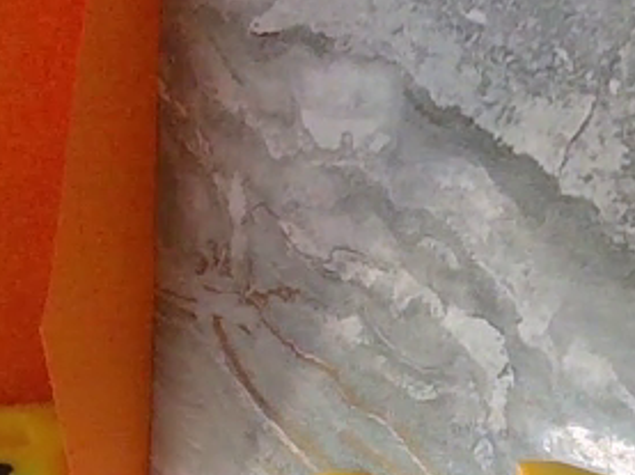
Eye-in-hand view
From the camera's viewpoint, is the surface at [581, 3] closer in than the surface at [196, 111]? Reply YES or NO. YES
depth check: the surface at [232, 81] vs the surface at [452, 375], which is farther surface at [232, 81]
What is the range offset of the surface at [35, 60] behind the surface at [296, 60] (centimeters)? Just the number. 2.4
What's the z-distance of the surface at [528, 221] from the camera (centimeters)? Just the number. 12.1
